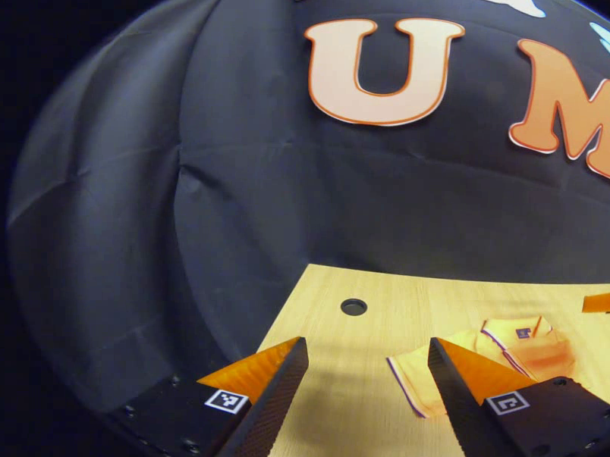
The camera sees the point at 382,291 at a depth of 51.0 cm.
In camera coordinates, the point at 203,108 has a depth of 44.5 cm.
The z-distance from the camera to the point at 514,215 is 37.4 cm.
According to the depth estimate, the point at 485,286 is 46.9 cm from the camera.
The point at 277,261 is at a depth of 60.0 cm.
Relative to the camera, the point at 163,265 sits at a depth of 51.4 cm.
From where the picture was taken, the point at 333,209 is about 53.0 cm away.
